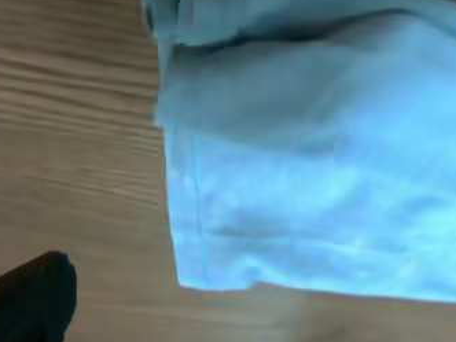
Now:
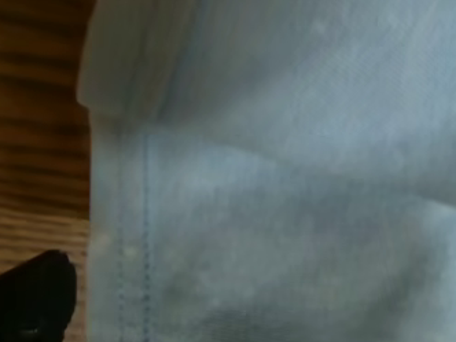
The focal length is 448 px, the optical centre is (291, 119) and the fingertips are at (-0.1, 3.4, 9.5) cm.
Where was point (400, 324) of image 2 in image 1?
[337, 224]
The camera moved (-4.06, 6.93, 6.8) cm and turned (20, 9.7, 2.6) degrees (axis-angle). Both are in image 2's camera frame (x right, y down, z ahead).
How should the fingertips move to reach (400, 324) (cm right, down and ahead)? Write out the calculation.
In image 1: (337, 224)
Lens distortion: small
Without the rotation = (337, 224) rotated by (-20, -9.7, -2.6) degrees = (271, 410)
Disparity in x = 271 - 400 = -129 px
Pixels from centre = 271 - 291 = -20 px
Depth = (focal length × move right - pixels from centre × move ahead) / disparity = (448 × (-4.06) - (-20) × 6.8) / (-129) = (-1818.88 - (-136)) / (-129) = -1682.88 / (-129) = 13.0 cm
Right of the camera = (x - centre x) × depth / focal length = (400 - 291) × 13.0 / 448 = 3.2 cm
Down from the camera = (y - centre y) × depth / focal length = (324 - 119) × 13.0 / 448 = 5.9 cm
Offset = (right, down, depth) - fingertips = (3.2, 5.9, 13.0) - (-0.1, 3.4, 9.5) = (3.3, 2.5, 3.5) cm
Would closing now pinch that exact spot? no
